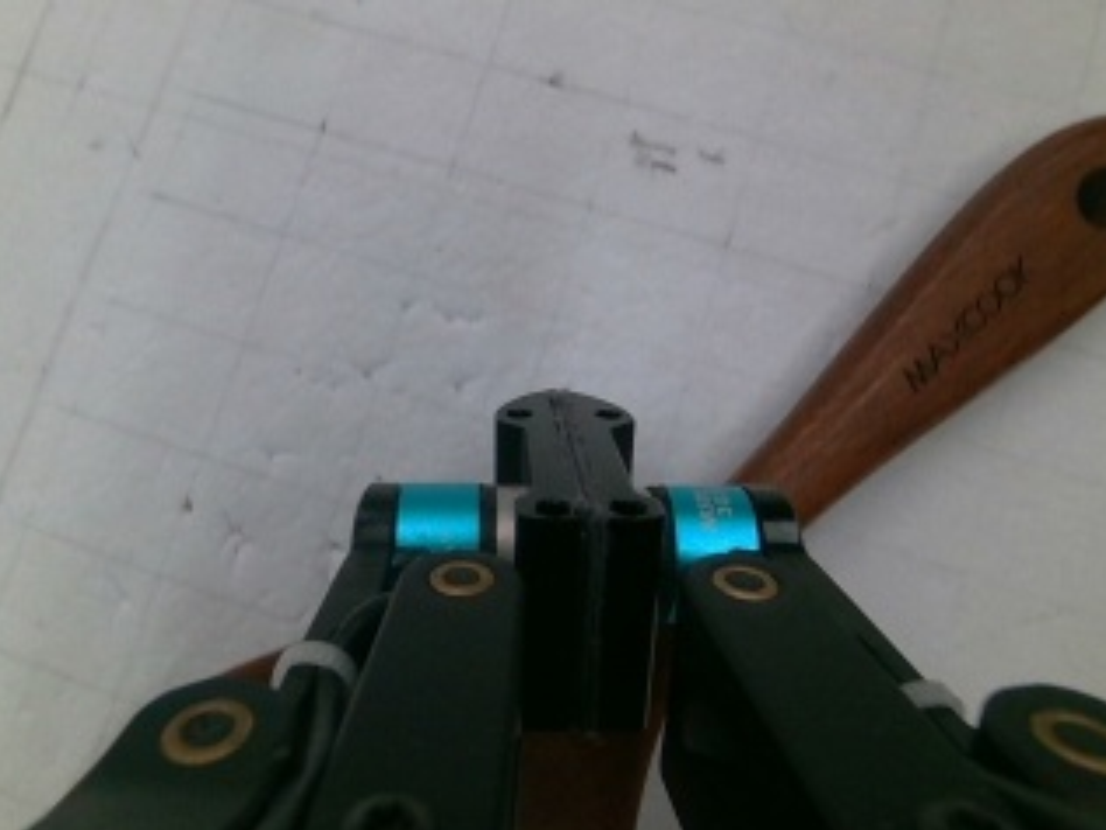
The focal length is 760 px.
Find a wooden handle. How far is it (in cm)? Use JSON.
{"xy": [1072, 218], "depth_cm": 11.2}
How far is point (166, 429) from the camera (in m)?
0.124
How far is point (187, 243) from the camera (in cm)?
12.8
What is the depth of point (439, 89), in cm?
13.0
